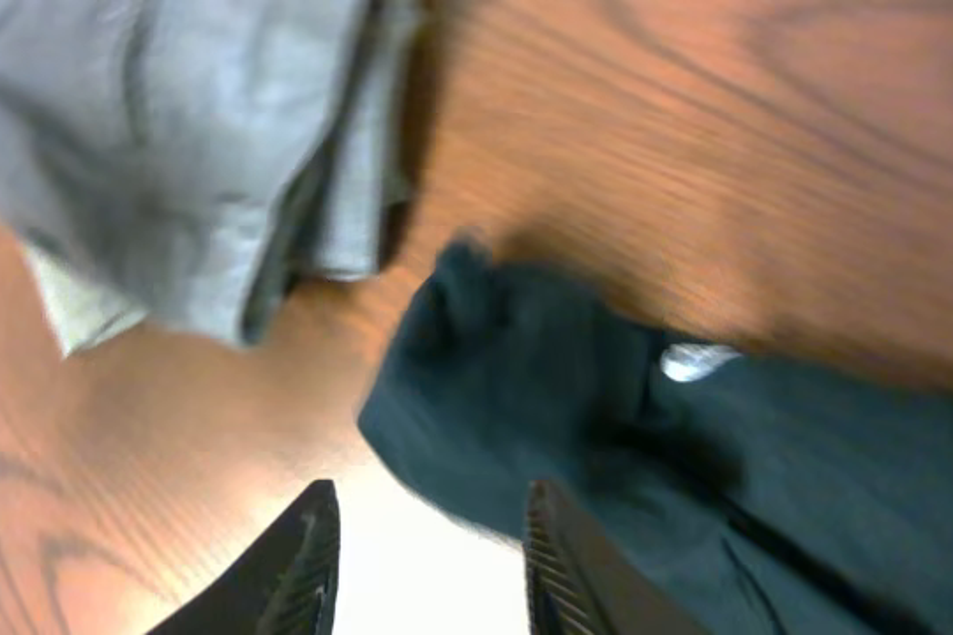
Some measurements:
Q1. Quick one: lateral offset from the jaws to the cloth at (x=163, y=129) in metres? Just the number. Positive means right.
A1. -0.135

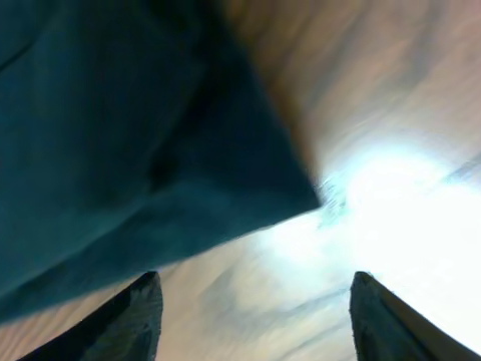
Q2. Quick one: lateral offset from the jaws to the dark cloth at (x=116, y=161) in metres? Just the number. Use signs: + is right.
A2. -0.052

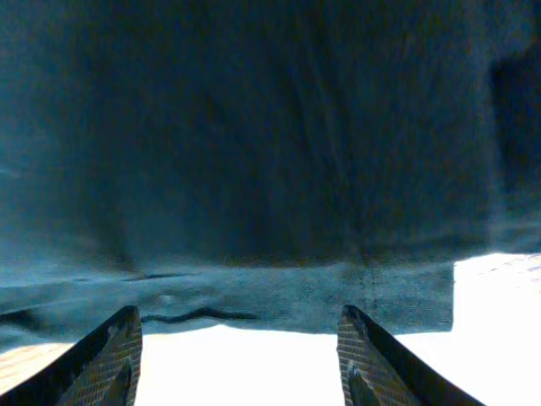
Q3. Quick one: lateral offset from the jaws to the dark cloth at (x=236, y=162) in metres? Just the number. Positive means right.
A3. -0.001

